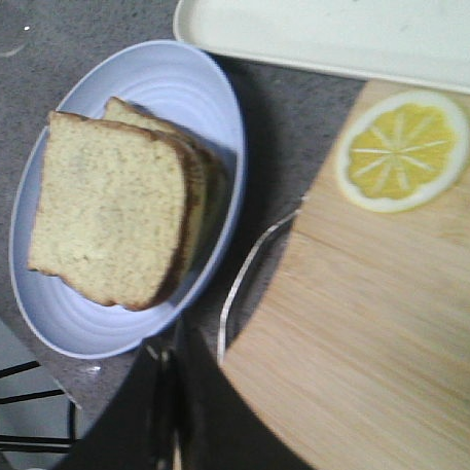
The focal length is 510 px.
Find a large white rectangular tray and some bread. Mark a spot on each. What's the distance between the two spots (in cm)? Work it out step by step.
Large white rectangular tray: at (433, 43), depth: about 25.2 cm
Bread: at (118, 225), depth: about 29.5 cm
Gap in the image plane: about 18.2 cm
Depth gap = 29.5 - 25.2 = 4.3 cm
Total distance = sqrt(gap in the image plane^2 + depth gap^2) = sqrt(18.2^2 + 4.3^2) = 18.7 cm
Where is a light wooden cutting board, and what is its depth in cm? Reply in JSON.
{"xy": [363, 357], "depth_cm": 22.9}
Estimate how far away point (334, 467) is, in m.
0.226
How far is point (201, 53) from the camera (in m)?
0.315
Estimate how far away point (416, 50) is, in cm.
25.7
